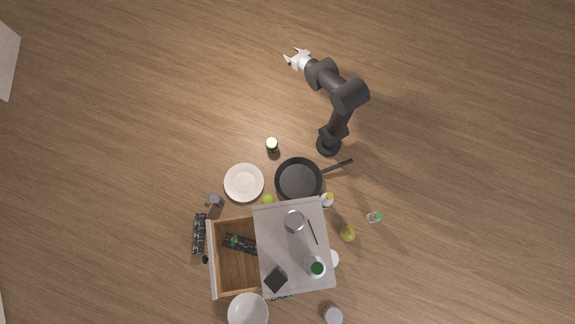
Prompt: Going by depth from the camera, is the box at [276, 279] the nearer one relative to pixel [100, 119]? (Y/N)
Response: Y

Prompt: How far into the scene is the bottle at [314, 266], counting from the camera? (in meters) Round it. Digits only.
Response: 0.8

Prompt: What's the depth of pixel [432, 180] in this frame? (in meters) Round it. Digits only.
Response: 1.6

Prompt: If you stretched a string from the bottle at [314, 266] straight to pixel [221, 204], how long would it be? (in meters) Round it. Digits only.
Response: 0.9

Prompt: Which of these two is further from the camera: pixel [257, 242], the bowl at [248, 310]?
Response: bowl at [248, 310]

Prompt: How distant is the bowl at [248, 310] from the box at [276, 279]? (in meters) Round it. Digits only.
Response: 0.8

Prompt: Let me know the depth of pixel [247, 196]. (in meters) Round it. Digits only.
Response: 1.6

Prompt: Quick sanity check: the can at [333, 315] more than 3 metres out from the camera? (Y/N)
Response: N

